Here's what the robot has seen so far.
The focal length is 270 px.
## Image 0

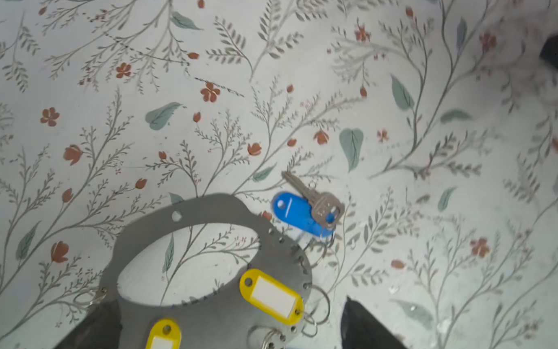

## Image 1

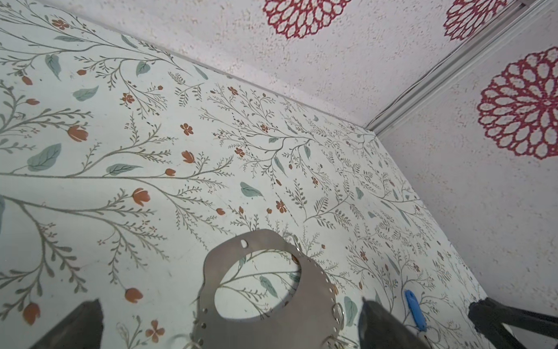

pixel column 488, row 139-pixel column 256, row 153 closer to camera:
Pixel column 256, row 153
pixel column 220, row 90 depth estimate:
40 centimeters
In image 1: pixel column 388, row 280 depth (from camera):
41 centimeters
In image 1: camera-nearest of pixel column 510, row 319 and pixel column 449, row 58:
Pixel column 510, row 319
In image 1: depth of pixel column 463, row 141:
73 centimeters
